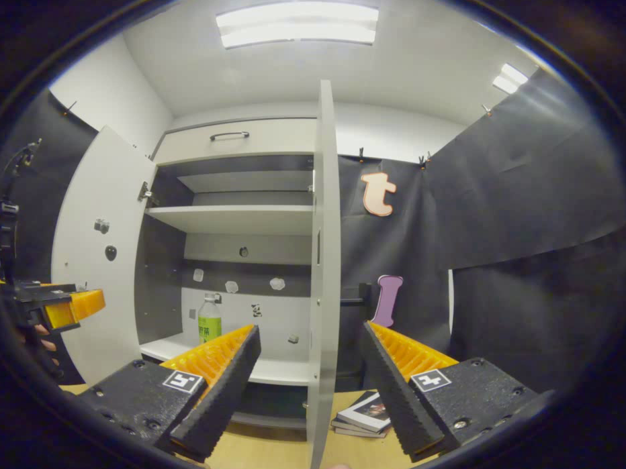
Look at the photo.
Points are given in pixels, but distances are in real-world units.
**Q: distance between pixel x=227, y=262 and pixel x=405, y=227?**
850 mm.

**Is pixel x=259, y=146 further back in the scene than pixel x=405, y=227? Write 1 for yes and 0 for no.**
0

**Compare the depth of pixel x=205, y=120 and pixel x=123, y=274. Which is farther?**
Pixel x=205, y=120.

